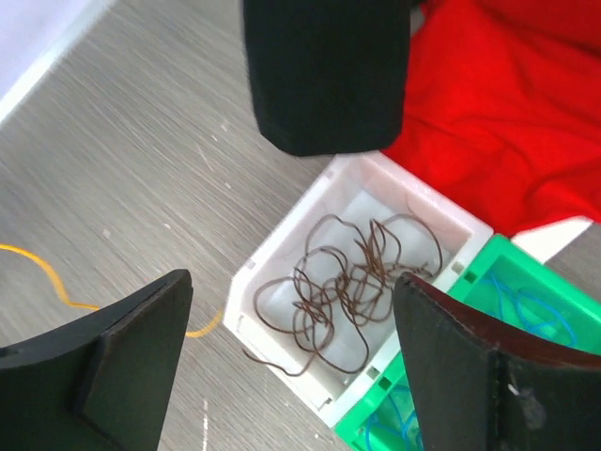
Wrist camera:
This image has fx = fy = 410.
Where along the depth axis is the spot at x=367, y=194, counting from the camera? 14.5 inches
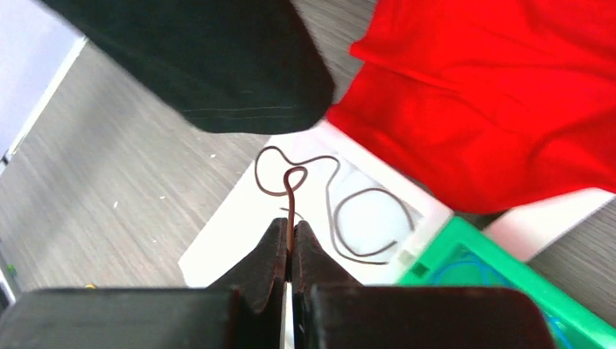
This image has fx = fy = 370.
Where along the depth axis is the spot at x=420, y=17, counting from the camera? 11.7 inches
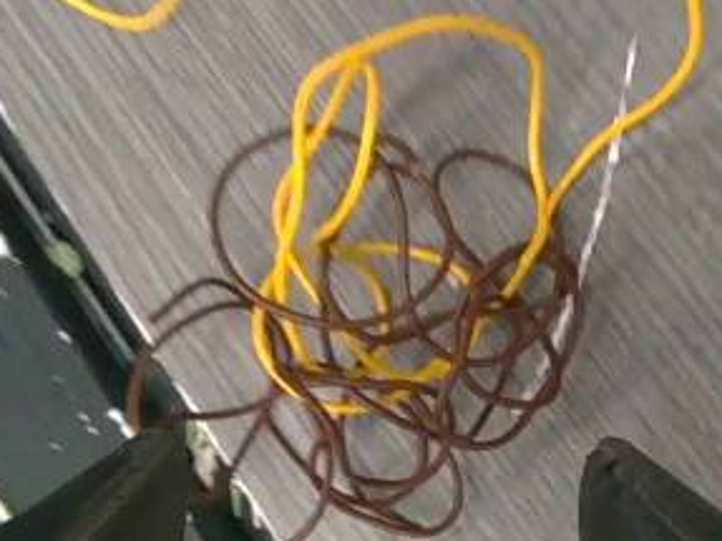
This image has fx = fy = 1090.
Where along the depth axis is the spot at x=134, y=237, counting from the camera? 10.1 inches
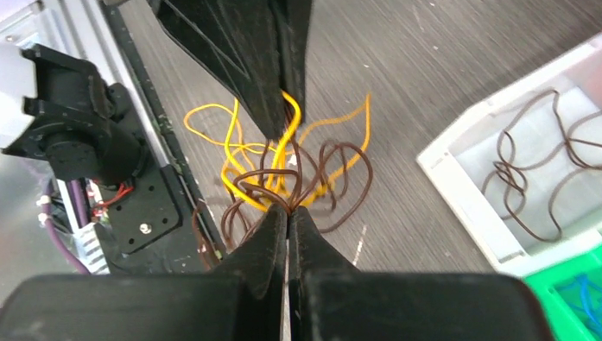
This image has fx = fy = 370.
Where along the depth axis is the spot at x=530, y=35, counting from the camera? 14.7 inches
